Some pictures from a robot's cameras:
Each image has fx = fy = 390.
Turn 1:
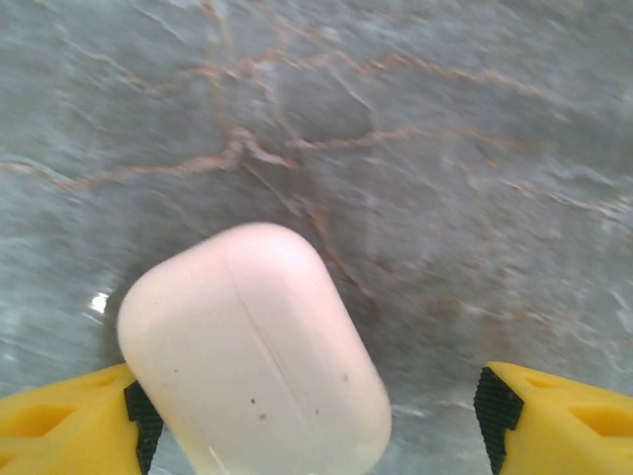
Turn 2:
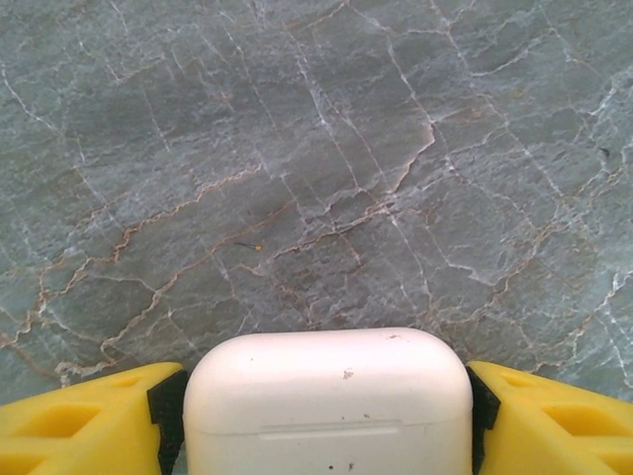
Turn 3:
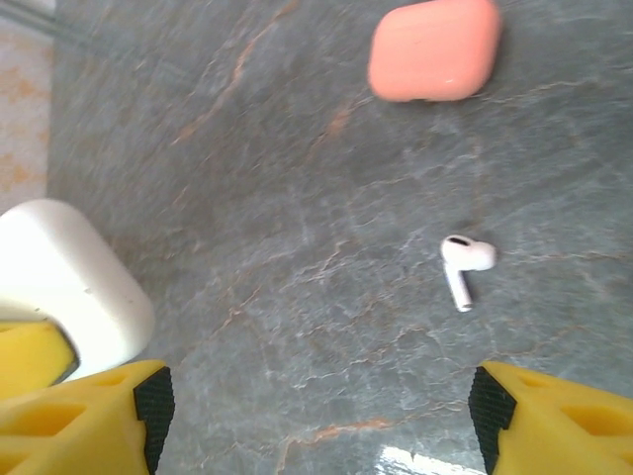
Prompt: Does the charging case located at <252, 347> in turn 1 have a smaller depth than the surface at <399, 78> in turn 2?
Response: Yes

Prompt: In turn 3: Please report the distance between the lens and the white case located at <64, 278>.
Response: 4.5 in

